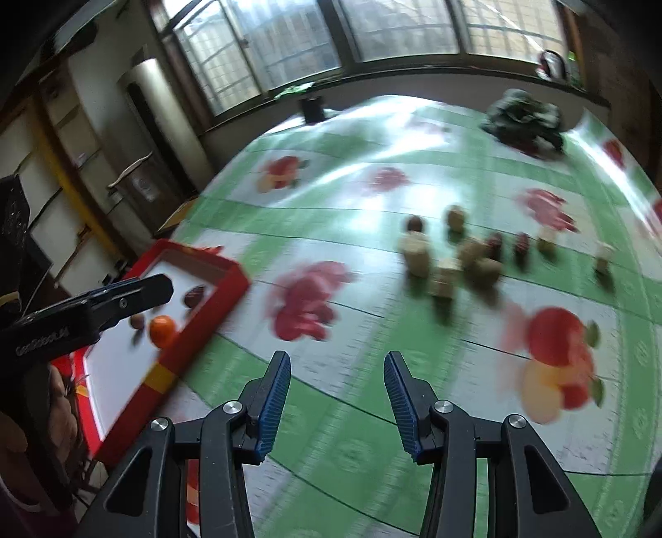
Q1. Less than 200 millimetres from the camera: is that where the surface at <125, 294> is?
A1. yes

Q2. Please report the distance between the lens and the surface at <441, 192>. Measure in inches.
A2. 10.6 inches

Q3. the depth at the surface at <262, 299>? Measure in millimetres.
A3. 241 millimetres

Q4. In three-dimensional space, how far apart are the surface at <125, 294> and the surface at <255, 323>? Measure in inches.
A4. 5.0 inches

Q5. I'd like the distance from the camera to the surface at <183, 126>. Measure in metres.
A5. 1.392 metres

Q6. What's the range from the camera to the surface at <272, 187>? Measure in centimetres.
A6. 38.9 centimetres

